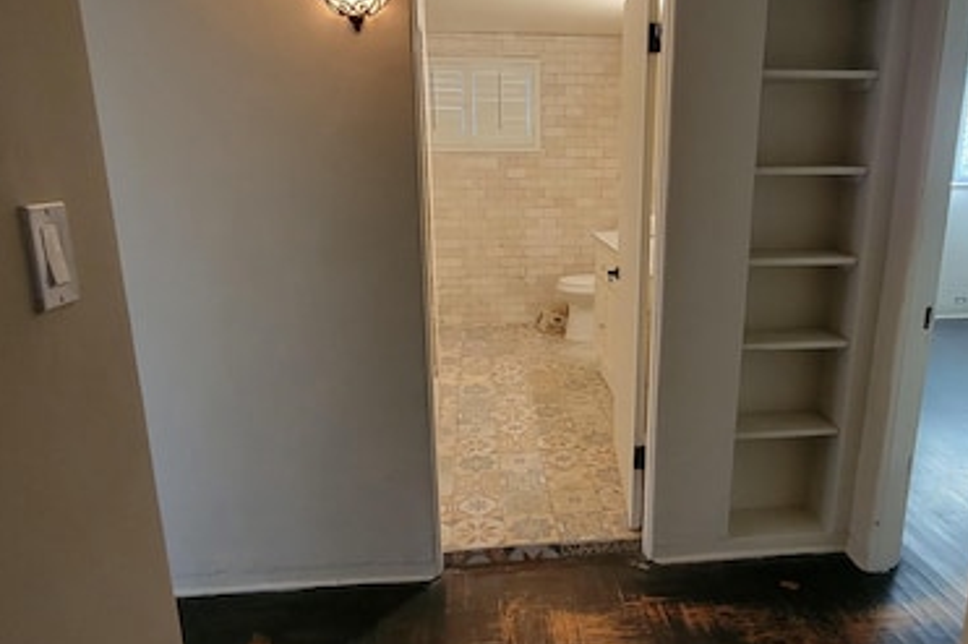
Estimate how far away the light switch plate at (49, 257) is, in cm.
74.9
